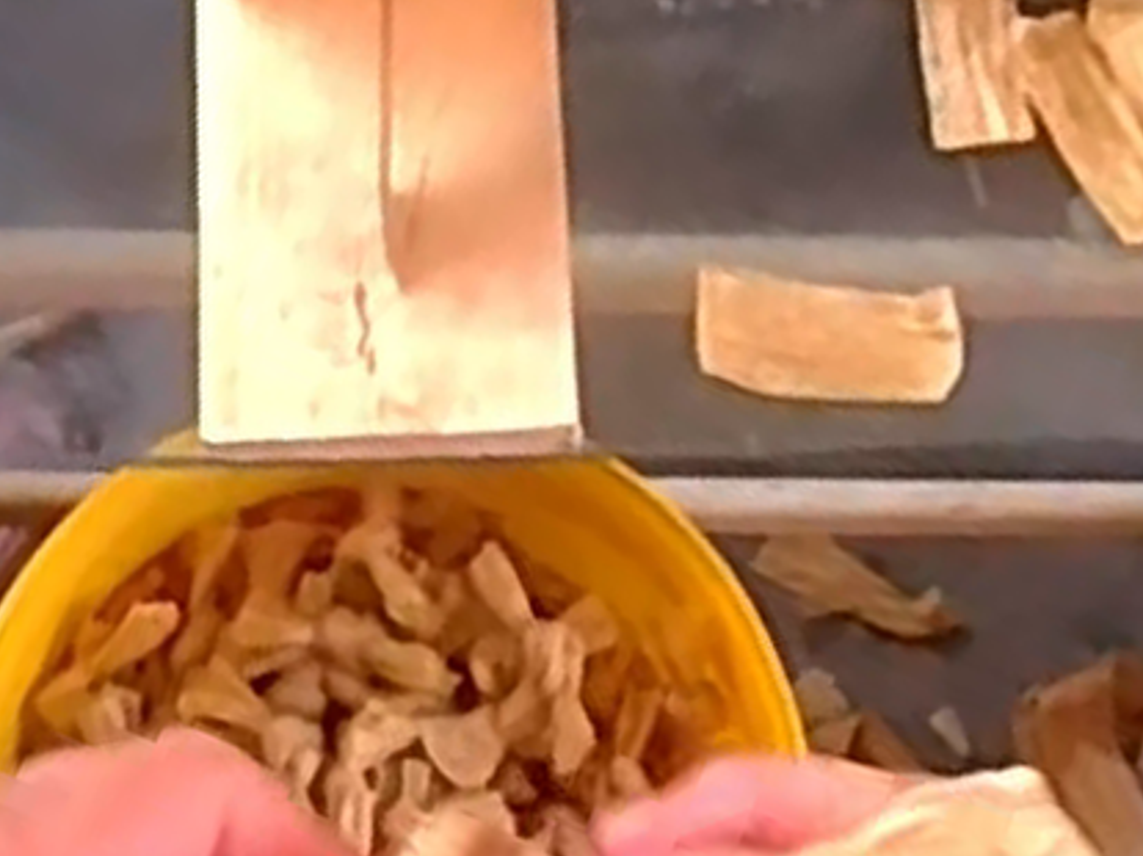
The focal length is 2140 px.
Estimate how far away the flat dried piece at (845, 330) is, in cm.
44.9
